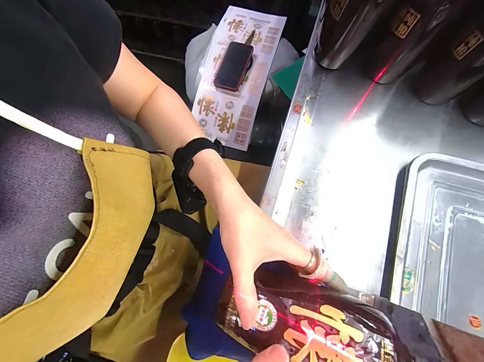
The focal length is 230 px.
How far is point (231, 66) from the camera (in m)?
0.723
